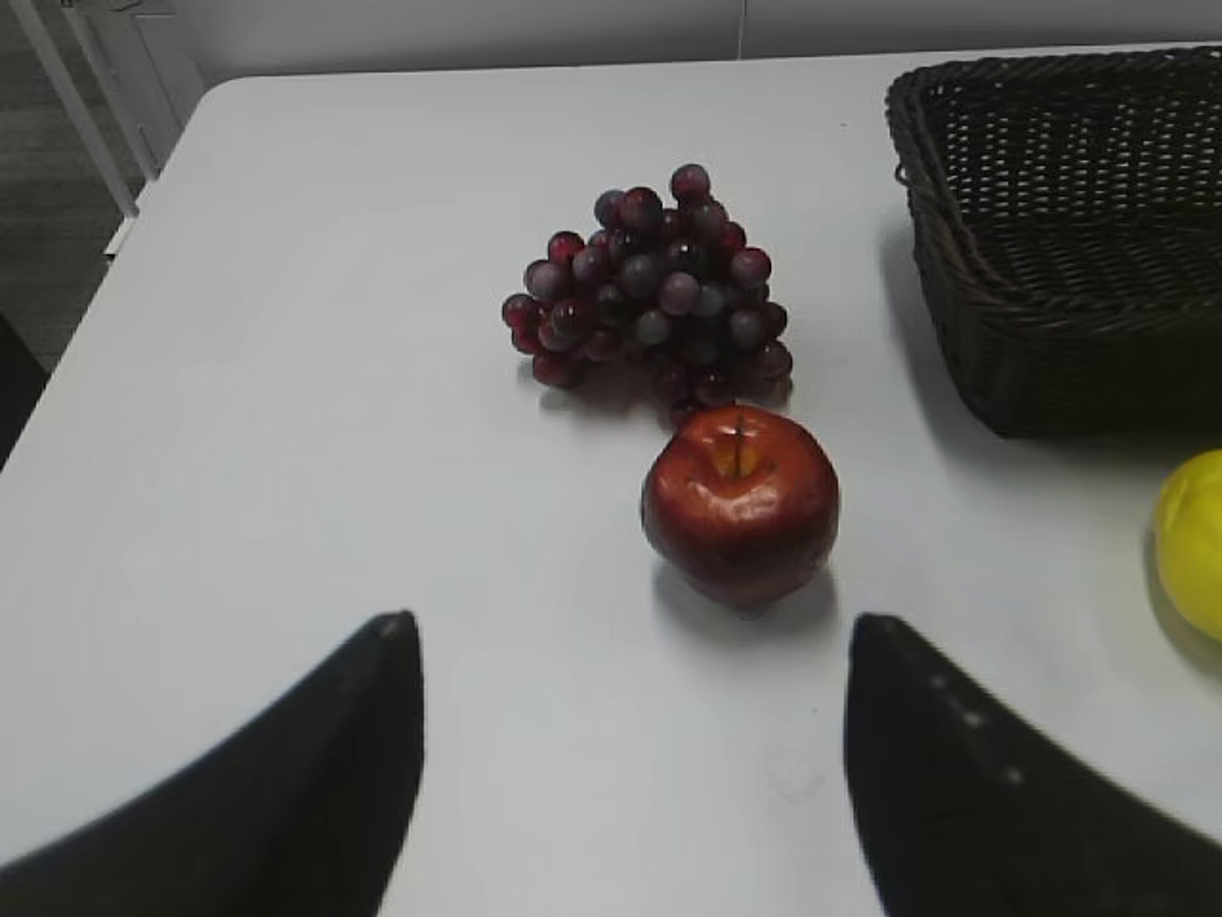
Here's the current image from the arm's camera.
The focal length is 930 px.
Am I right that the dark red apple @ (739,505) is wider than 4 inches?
no
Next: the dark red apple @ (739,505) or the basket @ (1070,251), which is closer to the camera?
dark red apple
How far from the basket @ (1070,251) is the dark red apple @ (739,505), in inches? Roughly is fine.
11
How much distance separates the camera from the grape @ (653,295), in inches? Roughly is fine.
17
